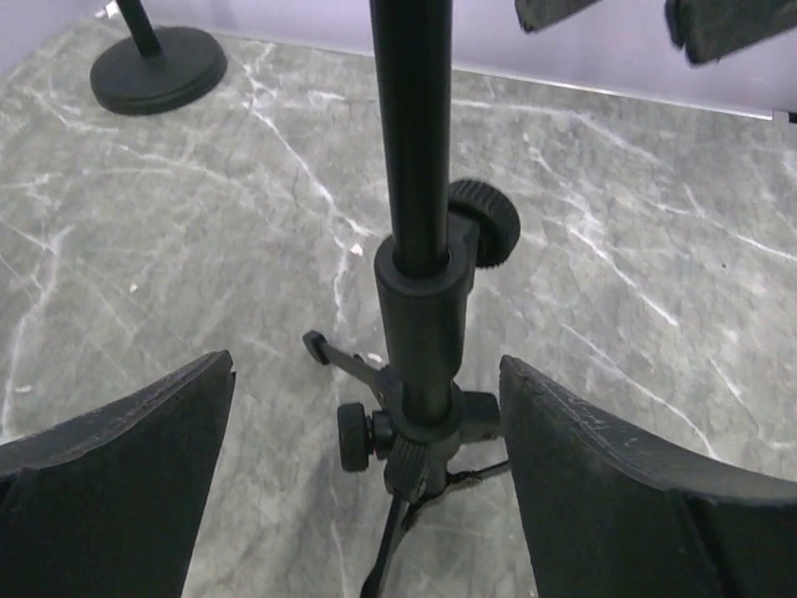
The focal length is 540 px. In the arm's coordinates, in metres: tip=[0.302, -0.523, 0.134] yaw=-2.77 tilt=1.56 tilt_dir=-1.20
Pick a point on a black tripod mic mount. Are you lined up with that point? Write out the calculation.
Black tripod mic mount: at (416, 187)
Where the gripper would land, going straight down: (373, 409)
Offset right in the picture ≈ 0.016 m
Offset up in the picture ≈ -0.012 m (measured parallel to the ground, though from here the point appears above the landing spot)
Picture right, in the arm's axes = (cos(yaw), sin(yaw)) = (cos(-2.77), sin(-2.77)) = (-0.932, -0.363)
Picture up, in the arm's axes = (-sin(yaw), cos(yaw)) = (0.363, -0.932)
Move = offset right × picture right + offset up × picture up = 0.016 × (-0.932, -0.363) + (-0.012) × (0.363, -0.932) = (-0.019, 0.005) m
Goal = tip + move = (0.302, -0.523) + (-0.019, 0.005) = (0.283, -0.518) m
Distance to move = √((-0.019)² + 0.005²) = 0.01965 m
Lined up (within 0.02 m)? 0.01965 < 0.02, so yes
